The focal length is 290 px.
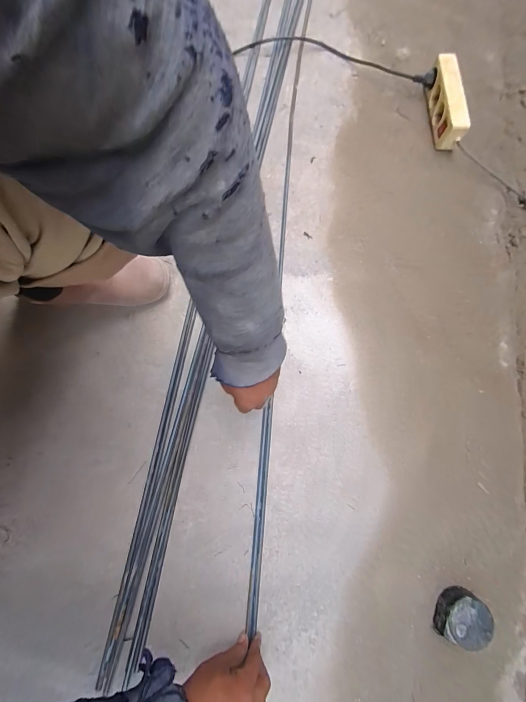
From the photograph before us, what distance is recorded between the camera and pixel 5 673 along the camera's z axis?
15.86 inches

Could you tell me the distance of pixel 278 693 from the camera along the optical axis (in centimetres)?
40.7

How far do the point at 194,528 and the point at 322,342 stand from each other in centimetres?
36.7

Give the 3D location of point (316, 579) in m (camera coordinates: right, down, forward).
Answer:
(0.081, 0.346, 0.441)

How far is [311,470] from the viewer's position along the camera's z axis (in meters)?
0.471

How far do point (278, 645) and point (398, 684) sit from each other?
0.569 feet

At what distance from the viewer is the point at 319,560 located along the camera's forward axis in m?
0.446

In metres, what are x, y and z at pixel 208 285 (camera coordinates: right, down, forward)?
(-0.046, -0.055, 0.246)

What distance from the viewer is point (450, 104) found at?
21.84 inches

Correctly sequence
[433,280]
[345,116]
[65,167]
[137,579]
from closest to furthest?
1. [65,167]
2. [137,579]
3. [433,280]
4. [345,116]

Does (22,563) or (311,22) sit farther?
(311,22)

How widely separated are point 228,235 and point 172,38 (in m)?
0.096

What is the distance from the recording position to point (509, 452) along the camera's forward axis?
1.590 ft

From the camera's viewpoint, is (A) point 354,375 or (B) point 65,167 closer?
(B) point 65,167

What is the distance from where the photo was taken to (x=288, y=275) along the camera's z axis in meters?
0.538

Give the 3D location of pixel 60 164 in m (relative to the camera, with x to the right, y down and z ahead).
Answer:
(-0.107, -0.099, 0.154)

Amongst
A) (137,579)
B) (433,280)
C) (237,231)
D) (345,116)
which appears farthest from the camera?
(345,116)

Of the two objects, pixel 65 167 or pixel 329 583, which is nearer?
pixel 65 167

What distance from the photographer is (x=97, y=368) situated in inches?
19.75

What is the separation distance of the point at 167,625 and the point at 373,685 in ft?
0.993

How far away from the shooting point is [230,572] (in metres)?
0.439

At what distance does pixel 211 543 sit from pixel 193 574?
0.049 meters

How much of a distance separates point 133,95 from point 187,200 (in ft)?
0.169
